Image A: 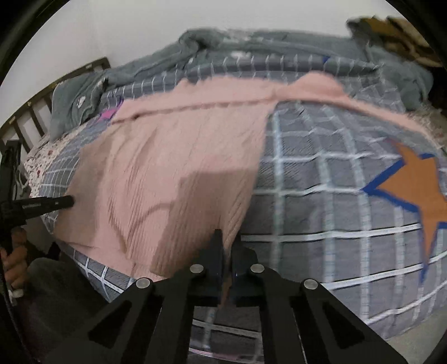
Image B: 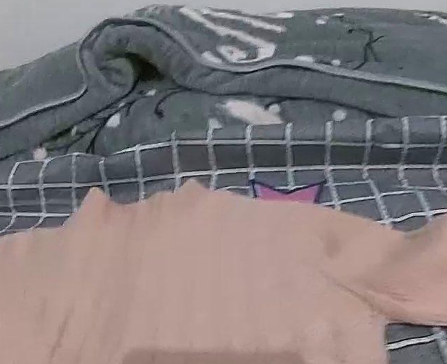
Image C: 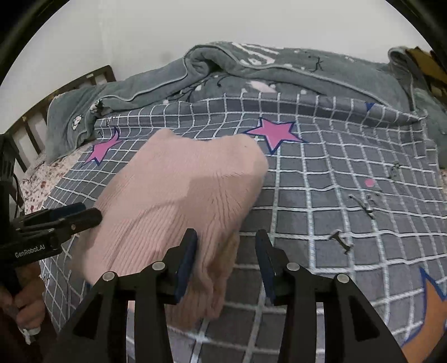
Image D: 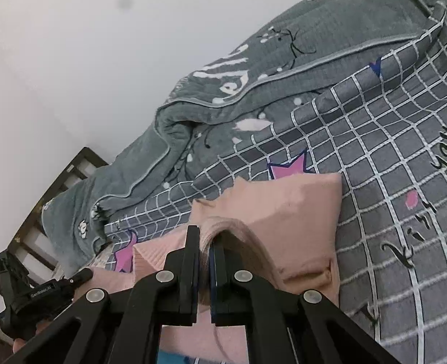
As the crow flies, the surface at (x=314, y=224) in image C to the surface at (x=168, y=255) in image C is 153 mm.
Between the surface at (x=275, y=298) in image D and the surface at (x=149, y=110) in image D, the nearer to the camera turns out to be the surface at (x=275, y=298) in image D.
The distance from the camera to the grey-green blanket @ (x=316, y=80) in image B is 489 mm.
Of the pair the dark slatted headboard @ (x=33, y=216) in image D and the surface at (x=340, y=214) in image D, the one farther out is the dark slatted headboard @ (x=33, y=216) in image D.
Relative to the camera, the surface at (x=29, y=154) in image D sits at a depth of 867 mm.
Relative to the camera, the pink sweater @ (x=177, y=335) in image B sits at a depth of 262 mm.
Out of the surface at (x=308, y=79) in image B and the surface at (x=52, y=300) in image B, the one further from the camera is the surface at (x=308, y=79) in image B.
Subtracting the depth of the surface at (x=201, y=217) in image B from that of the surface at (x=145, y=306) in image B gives -107 mm.
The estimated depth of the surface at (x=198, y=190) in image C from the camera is 161 mm.
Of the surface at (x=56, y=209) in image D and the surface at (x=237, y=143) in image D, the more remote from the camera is the surface at (x=56, y=209) in image D.
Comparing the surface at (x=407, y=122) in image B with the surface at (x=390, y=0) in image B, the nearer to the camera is the surface at (x=407, y=122) in image B.
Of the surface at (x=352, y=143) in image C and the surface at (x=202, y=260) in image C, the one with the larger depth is the surface at (x=352, y=143) in image C.
